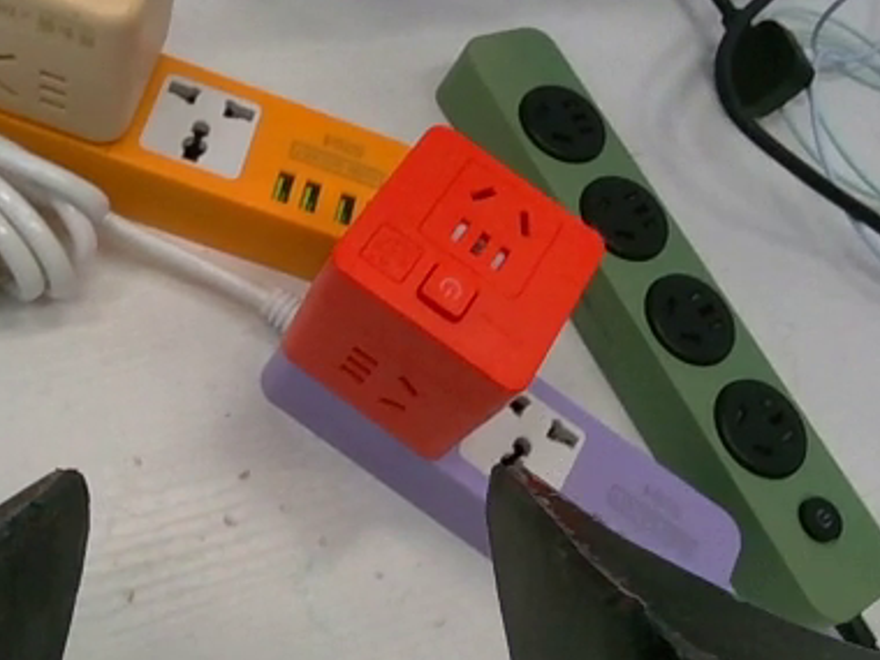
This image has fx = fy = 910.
What's the grasp width for the red cube socket? ~2.3 inches
camera to the red cube socket distance pls ~8.7 inches
How far apart, point to point, are the red cube socket at (434, 313) and the orange power strip at (228, 165)? ~4.2 inches
